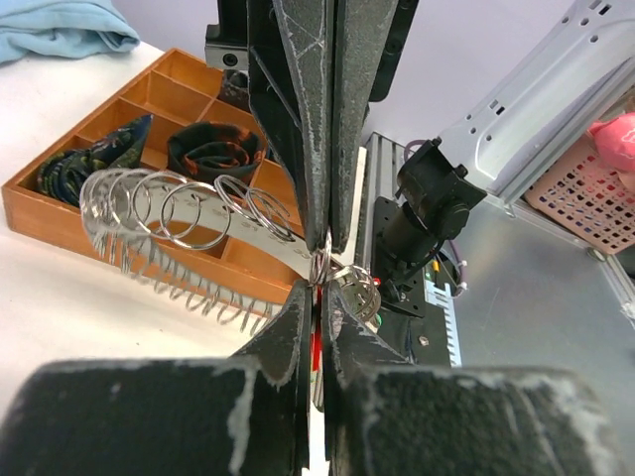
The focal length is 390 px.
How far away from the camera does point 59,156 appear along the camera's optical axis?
0.32 meters

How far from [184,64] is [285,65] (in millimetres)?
473

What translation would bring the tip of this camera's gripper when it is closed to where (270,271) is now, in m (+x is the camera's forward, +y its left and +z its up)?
(0.251, 0.052, -0.016)

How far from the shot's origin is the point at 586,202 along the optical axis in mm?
747

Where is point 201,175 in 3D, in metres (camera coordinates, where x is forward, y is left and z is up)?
(0.374, 0.118, 0.060)

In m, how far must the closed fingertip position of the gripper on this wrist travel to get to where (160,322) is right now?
0.22

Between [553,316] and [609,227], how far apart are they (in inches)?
12.87

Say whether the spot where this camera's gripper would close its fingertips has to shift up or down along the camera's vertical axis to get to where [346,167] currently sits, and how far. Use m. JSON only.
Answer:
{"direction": "up", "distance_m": 0.040}

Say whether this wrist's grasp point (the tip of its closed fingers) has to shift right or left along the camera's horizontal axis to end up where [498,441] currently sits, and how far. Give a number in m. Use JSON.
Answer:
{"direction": "right", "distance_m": 0.016}

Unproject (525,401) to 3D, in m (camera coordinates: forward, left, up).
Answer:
(0.032, -0.017, -0.014)

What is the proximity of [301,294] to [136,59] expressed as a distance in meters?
0.59

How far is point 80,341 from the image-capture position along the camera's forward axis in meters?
0.28

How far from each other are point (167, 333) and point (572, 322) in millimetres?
566

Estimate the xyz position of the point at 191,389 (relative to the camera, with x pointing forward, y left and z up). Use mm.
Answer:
(33, 11, -13)

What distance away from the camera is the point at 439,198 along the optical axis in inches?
15.64

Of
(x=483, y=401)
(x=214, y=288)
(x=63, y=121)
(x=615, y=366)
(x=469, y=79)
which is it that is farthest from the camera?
(x=469, y=79)

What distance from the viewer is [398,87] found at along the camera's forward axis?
67.1cm

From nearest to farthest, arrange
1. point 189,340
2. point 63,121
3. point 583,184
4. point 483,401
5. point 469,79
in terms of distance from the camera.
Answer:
point 483,401
point 189,340
point 63,121
point 469,79
point 583,184

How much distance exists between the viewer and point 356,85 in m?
0.11

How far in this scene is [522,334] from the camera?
50.3 cm

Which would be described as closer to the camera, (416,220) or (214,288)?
(214,288)

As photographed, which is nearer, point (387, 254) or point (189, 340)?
point (189, 340)

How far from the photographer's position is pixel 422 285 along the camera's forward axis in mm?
478

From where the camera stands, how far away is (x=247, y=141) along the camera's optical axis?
42.6 centimetres

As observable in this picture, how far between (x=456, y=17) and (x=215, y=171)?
0.47 meters

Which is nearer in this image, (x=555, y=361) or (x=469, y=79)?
(x=555, y=361)

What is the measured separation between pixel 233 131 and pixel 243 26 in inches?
10.61
